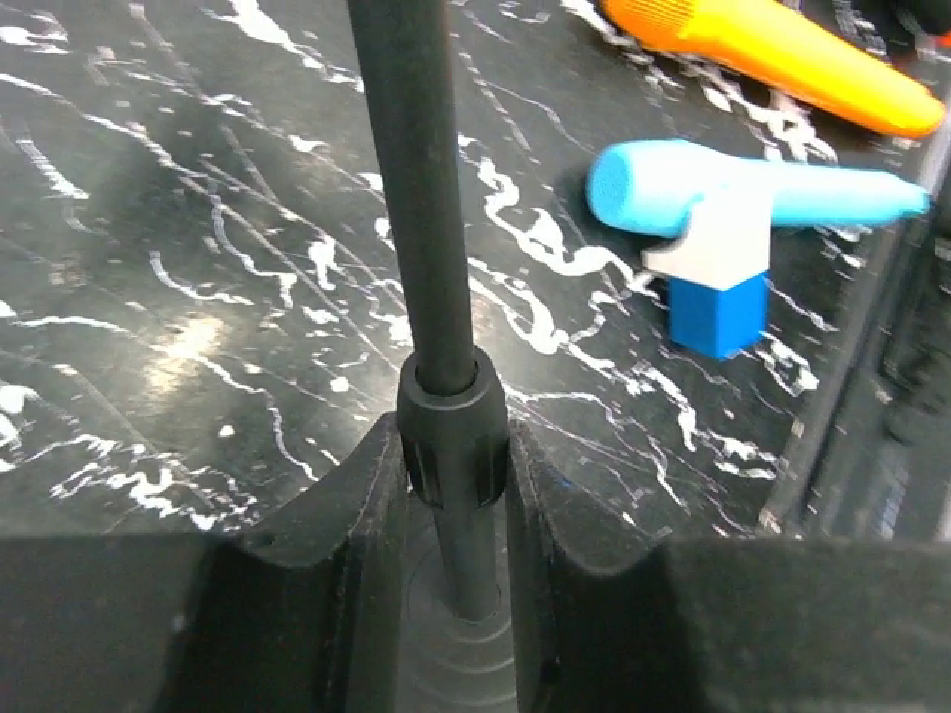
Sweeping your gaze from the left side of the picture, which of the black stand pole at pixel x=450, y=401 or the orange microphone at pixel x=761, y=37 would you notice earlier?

the black stand pole

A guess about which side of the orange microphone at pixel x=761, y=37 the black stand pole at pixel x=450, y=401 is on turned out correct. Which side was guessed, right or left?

left

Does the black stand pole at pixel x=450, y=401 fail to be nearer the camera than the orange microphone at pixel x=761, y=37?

no

